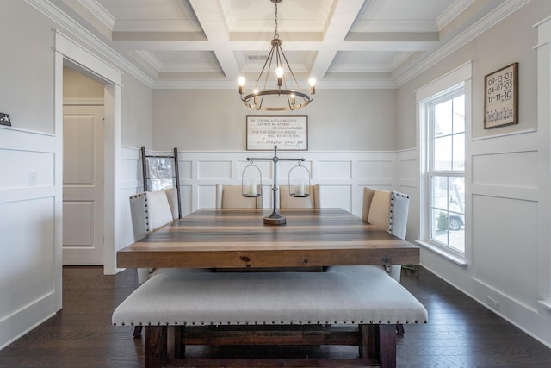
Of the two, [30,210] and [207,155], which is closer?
[30,210]

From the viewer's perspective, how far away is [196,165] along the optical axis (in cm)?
439

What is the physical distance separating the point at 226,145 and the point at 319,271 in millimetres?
2836

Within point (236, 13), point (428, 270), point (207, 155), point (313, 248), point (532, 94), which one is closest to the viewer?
point (313, 248)

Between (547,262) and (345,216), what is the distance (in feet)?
4.25

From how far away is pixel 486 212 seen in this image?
2.54m

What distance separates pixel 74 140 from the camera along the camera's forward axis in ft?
11.8

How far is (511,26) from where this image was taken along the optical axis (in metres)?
2.27

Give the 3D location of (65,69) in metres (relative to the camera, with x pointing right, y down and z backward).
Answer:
(-2.42, -1.32, -3.54)

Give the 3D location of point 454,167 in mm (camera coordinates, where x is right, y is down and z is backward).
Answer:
(1830, -168, -3143)

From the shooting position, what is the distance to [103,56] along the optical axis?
10.2 feet

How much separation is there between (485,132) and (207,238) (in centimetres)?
241

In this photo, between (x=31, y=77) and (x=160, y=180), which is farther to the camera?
(x=160, y=180)

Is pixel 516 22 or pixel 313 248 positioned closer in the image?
pixel 313 248

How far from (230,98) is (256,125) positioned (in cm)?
54

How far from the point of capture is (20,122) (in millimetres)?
2070

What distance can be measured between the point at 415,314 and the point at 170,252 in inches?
45.0

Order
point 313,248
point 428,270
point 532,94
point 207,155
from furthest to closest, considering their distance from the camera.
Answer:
point 207,155
point 428,270
point 532,94
point 313,248

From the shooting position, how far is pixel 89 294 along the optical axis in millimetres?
2785

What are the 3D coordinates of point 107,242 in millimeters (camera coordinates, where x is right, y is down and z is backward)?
(-1830, 637, -3336)

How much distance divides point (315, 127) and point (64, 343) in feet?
11.9

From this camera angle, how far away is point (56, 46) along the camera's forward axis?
94.1 inches

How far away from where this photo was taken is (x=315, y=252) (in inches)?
54.0
